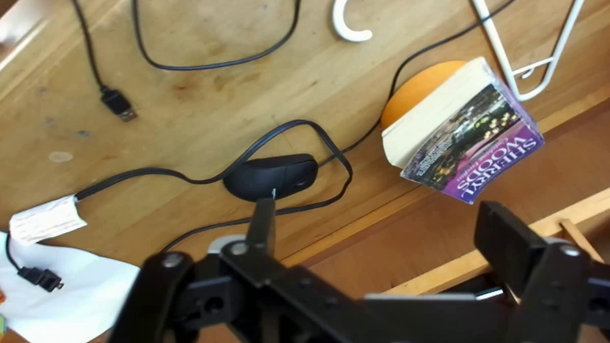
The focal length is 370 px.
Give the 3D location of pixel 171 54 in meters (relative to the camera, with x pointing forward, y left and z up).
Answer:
(0.277, 0.098, 0.087)

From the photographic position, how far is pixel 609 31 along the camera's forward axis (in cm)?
40.9

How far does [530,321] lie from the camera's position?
0.078 m

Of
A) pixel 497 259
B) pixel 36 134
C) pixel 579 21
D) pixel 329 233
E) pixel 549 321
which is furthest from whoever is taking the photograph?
pixel 329 233

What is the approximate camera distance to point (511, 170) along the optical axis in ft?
1.814

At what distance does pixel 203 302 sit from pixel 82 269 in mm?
441

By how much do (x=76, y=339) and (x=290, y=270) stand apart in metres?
0.623

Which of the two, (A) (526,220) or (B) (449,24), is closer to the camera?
(B) (449,24)

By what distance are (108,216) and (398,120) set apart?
0.324 meters

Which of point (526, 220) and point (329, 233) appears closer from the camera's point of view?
point (526, 220)

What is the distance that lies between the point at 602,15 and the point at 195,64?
1.339ft

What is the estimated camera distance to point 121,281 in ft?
1.699

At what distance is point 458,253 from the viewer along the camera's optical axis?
0.537 metres

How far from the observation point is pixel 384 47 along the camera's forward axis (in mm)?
333

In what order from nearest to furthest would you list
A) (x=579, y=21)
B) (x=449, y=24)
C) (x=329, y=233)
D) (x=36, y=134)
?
(x=36, y=134)
(x=449, y=24)
(x=579, y=21)
(x=329, y=233)

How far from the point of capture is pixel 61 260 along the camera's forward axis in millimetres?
439

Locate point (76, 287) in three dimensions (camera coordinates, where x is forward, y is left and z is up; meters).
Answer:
(0.499, 0.305, -0.155)

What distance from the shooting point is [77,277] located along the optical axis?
47.8 centimetres

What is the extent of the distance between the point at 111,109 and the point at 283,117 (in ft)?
0.493

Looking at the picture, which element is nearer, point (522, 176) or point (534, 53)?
point (534, 53)

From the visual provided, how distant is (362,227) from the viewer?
58.9cm

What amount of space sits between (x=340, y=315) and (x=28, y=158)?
33.8 cm

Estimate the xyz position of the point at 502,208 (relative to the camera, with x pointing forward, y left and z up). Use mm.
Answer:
(147, -78, -14)
